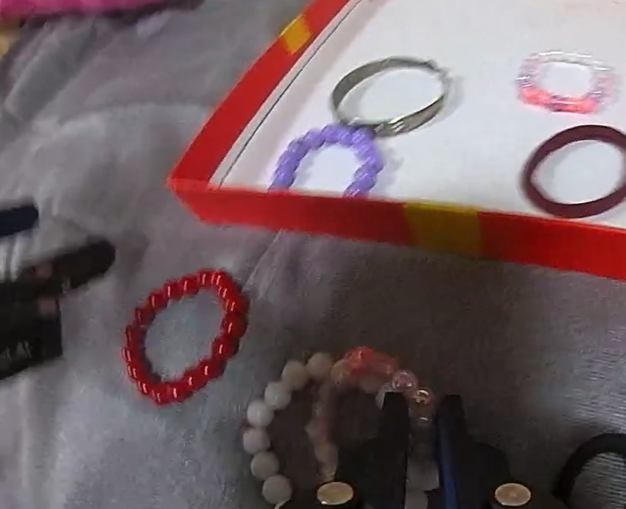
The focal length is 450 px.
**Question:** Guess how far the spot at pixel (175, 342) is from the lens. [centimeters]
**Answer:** 19.1 cm or so.

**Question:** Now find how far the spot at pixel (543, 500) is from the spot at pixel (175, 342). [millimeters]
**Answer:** Looks like 163 mm.

